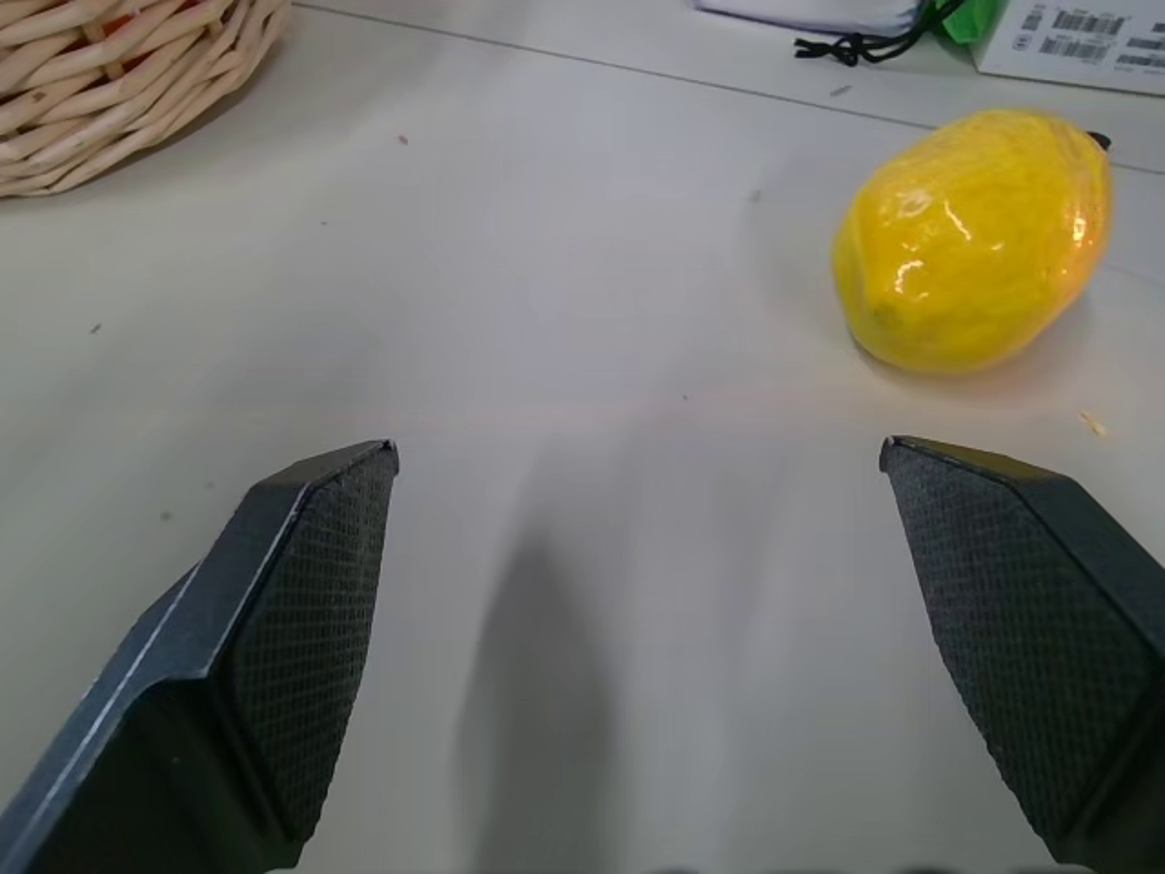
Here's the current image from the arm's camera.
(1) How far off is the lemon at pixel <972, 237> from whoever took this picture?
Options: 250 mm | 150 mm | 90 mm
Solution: 150 mm
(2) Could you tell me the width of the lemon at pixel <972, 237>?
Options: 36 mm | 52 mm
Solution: 52 mm
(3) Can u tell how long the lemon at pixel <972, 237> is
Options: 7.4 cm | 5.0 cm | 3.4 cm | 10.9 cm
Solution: 7.4 cm
